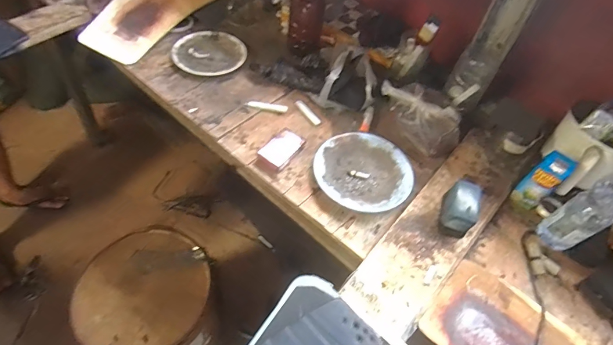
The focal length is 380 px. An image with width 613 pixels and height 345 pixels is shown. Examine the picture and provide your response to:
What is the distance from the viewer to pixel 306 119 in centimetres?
84.4

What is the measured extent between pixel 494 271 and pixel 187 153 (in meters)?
1.29

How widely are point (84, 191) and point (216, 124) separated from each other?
3.219 ft

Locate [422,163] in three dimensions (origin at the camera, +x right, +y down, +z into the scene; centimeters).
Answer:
(24.8, -1.9, 81.2)

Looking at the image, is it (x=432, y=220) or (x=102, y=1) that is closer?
(x=432, y=220)

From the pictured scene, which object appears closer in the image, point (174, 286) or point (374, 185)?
point (374, 185)

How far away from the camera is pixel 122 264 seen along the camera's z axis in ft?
3.37

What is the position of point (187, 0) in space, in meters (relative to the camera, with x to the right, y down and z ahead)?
(-0.316, -0.457, 1.013)

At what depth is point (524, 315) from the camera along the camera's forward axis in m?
0.64

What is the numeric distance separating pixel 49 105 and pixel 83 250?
2.288 feet

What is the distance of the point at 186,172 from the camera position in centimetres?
159.3

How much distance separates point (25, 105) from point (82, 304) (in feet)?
3.60

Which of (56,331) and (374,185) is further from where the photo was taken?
(56,331)

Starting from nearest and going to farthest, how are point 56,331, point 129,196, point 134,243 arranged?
point 134,243 < point 56,331 < point 129,196

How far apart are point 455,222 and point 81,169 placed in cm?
148.4

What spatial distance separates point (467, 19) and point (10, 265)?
5.434 ft

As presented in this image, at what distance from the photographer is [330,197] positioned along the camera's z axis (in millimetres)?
718

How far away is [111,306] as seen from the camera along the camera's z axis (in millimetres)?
964

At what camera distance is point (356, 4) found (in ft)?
3.49

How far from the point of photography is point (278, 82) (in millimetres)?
889

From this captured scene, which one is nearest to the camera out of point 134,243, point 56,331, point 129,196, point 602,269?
point 602,269

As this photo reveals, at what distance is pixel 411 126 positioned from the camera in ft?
2.59

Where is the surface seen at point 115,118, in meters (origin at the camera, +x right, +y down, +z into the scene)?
(-0.868, -0.246, 1.727)
